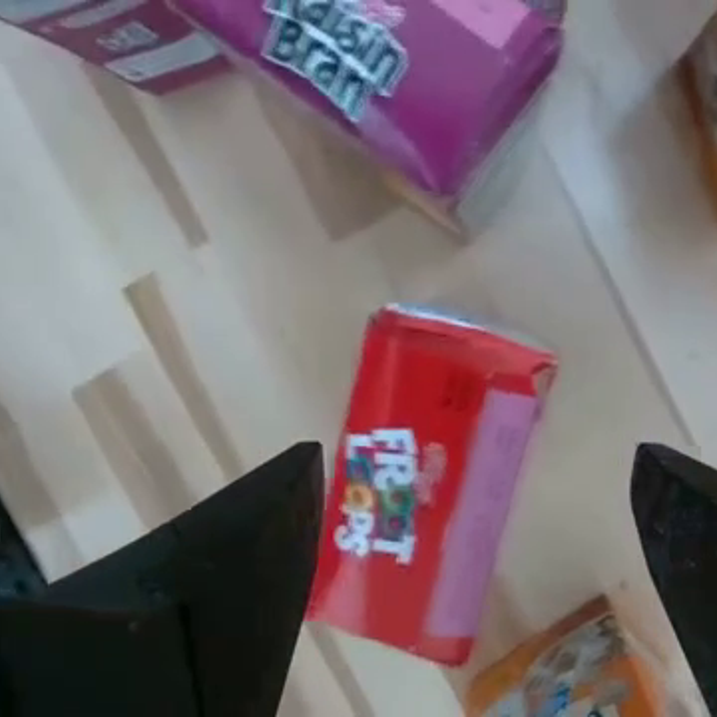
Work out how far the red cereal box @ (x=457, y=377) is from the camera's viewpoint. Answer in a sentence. Seen from the camera, the red cereal box @ (x=457, y=377) lies at a depth of 128 millimetres.
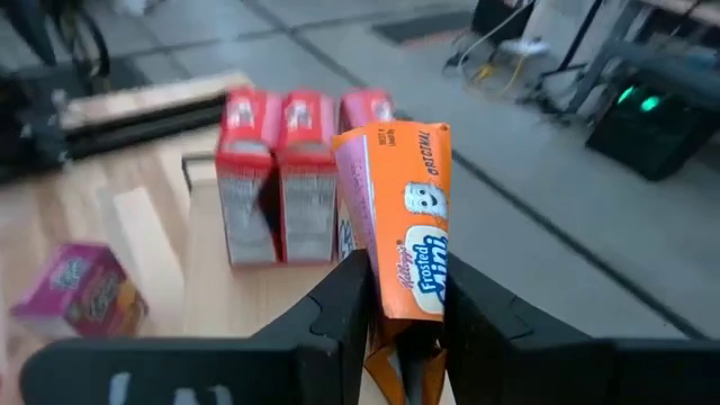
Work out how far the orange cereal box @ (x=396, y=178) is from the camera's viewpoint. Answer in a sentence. Seen from the camera, the orange cereal box @ (x=396, y=178) lies at a depth of 101 millimetres.
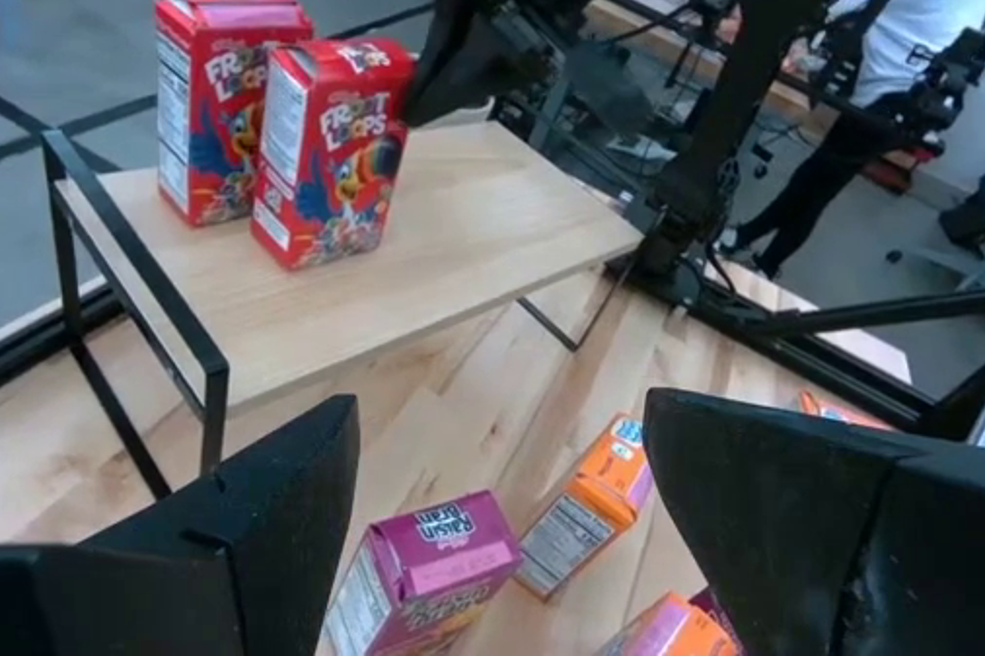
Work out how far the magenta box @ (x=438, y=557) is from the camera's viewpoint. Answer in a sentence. Seen from the camera, the magenta box @ (x=438, y=557) lies at a depth of 305 millimetres.
